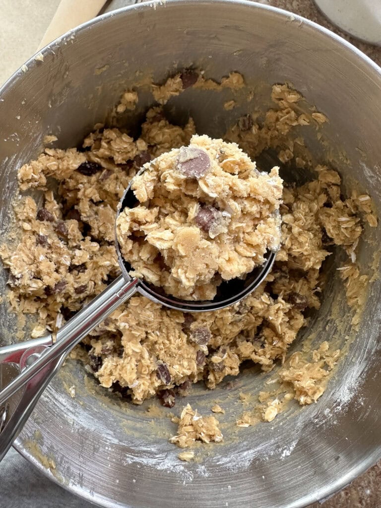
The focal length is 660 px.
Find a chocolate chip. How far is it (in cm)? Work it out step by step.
Pixel: (193, 162)
Endpoints: (178, 151), (207, 172)
Span in the image = √((207 − 178)² + (172 − 151)²) = 36 px
True span ≈ 1.1 cm
Distance = focal length × true span ÷ span in the image = 660 × 1.1 ÷ 36 = 20.2 cm
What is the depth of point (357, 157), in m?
0.236
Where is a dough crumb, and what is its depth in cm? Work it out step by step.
Pixel: (310, 373)
Endpoints: (295, 398), (329, 344)
Span in the image = √((329 − 295)² + (398 − 344)²) = 64 px
True span ≈ 2.3 cm
Distance = focal length × true span ÷ span in the image = 660 × 2.3 ÷ 64 = 23.7 cm
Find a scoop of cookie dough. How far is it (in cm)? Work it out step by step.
Pixel: (200, 218)
Endpoints: (130, 273), (276, 167)
Span in the image = √((276 − 130)² + (273 − 167)²) = 180 px
True span ≈ 5.9 cm
Distance = focal length × true span ÷ span in the image = 660 × 5.9 ÷ 180 = 21.6 cm
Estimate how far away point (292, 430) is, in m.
0.233
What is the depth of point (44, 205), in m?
0.245
